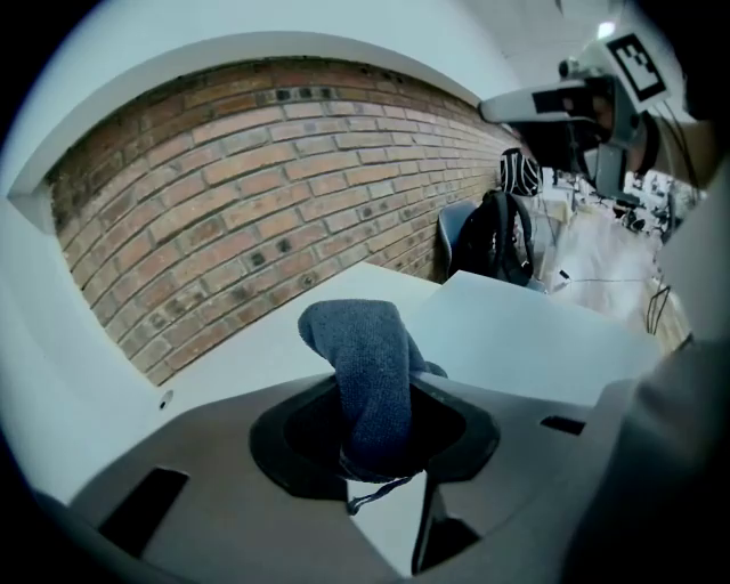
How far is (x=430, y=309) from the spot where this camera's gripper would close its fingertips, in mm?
151

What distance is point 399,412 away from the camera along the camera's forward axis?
0.070 meters

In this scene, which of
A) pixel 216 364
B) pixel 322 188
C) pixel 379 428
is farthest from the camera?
pixel 322 188

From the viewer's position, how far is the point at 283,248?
1.409 ft

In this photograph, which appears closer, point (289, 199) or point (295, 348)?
point (295, 348)

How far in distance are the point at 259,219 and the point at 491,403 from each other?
1.662 ft

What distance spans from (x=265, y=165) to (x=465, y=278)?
51.5 cm

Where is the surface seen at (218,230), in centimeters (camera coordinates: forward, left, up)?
(31.9, 35.8, 14.3)

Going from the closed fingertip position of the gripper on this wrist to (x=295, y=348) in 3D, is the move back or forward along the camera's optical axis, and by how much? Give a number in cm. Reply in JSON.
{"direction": "forward", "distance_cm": 21.8}

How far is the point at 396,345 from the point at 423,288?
13.09 inches

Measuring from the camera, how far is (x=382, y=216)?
0.591 metres

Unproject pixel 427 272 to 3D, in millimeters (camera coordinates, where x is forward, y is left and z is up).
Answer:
(849, -295, 97)

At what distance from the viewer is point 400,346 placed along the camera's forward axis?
0.276 ft

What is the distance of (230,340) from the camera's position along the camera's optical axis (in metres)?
0.387

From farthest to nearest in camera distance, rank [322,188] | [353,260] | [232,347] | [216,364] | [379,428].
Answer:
[353,260] → [322,188] → [232,347] → [216,364] → [379,428]

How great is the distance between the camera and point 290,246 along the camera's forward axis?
0.440 meters

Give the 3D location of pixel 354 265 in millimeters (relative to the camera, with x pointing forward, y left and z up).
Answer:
(578, 51, 88)

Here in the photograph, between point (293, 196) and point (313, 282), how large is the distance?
0.251 metres

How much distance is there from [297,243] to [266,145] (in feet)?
0.901

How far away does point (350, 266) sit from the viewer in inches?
22.58

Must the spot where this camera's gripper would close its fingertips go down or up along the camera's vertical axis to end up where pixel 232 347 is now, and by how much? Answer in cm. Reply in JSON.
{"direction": "down", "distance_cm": 9.2}

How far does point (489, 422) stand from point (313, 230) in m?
0.515

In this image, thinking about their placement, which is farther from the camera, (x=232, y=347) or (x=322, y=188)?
(x=322, y=188)

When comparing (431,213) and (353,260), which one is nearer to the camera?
(353,260)

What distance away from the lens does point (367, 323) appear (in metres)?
0.086

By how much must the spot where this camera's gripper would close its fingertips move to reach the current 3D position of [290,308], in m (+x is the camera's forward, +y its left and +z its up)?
(0.342, 0.228, 0.004)

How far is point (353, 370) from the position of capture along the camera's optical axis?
3.05 inches
